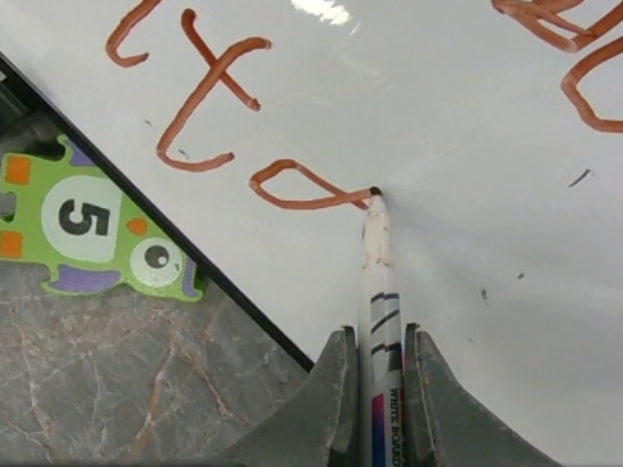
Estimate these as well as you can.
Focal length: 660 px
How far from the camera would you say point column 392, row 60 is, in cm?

About 16.2 cm.

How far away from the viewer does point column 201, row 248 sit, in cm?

I'd estimate 23.0 cm.

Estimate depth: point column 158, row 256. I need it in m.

I'd estimate 0.237 m.

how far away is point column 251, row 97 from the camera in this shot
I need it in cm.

18.6 cm from the camera.

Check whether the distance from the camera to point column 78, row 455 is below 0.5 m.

Yes

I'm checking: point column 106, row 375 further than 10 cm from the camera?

Yes

